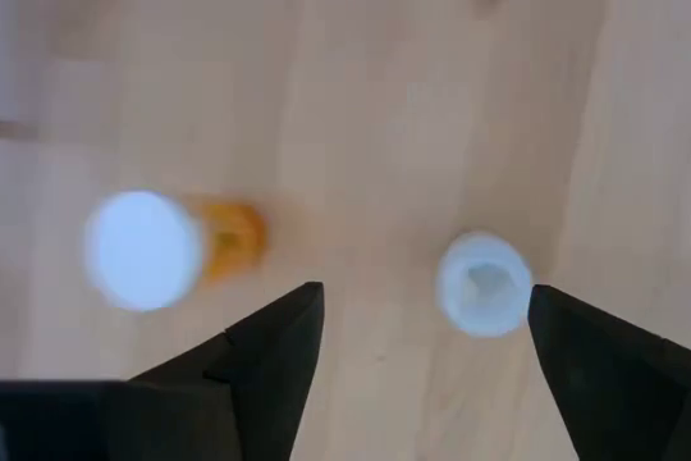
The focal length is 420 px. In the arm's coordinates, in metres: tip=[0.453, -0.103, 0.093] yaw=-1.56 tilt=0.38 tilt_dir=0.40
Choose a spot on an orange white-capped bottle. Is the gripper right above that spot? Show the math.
Orange white-capped bottle: at (169, 250)
Where the gripper would land: (441, 274)
Gap right in the picture ≈ -0.097 m
Gap up in the picture ≈ 0.014 m
Picture right, in the arm's axes = (cos(yaw), sin(yaw)) = (cos(-1.56), sin(-1.56)) = (0.011, -1.000)
Picture up, in the arm's axes = (-sin(yaw), cos(yaw)) = (1.000, 0.011)
Move = gap right × picture right + gap up × picture up = -0.097 × (0.011, -1.000) + 0.014 × (1.000, 0.011) = (0.013, 0.097) m
New position = tip + move = (0.453, -0.103) + (0.013, 0.097) = (0.466, -0.006) m
Distance to move = √(0.013² + 0.097²) = 0.098 m
Lined up (within 0.02 m)? 0.098 ≥ 0.02, so no
